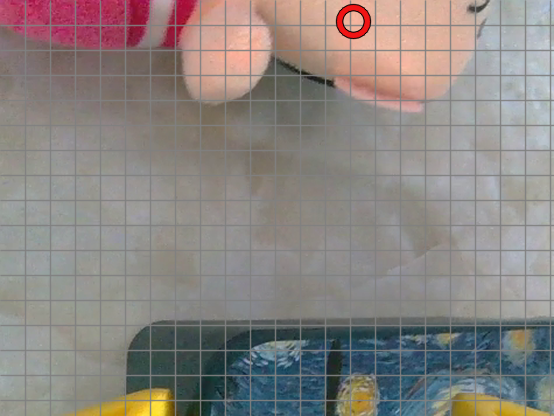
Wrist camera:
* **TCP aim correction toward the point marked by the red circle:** right: 1.2 cm and up: 7.2 cm
